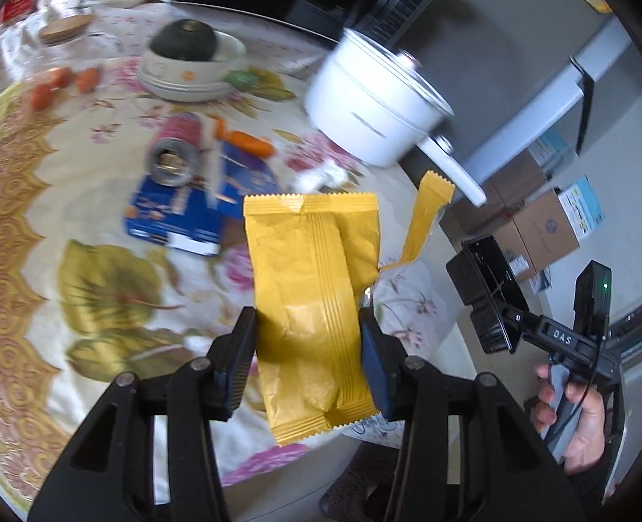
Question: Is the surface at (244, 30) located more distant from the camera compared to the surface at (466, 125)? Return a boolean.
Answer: False

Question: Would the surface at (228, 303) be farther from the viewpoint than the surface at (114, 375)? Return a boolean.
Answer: True

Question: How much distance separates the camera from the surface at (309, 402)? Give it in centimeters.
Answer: 10.3 cm.

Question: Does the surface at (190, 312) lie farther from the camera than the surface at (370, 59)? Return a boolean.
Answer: False

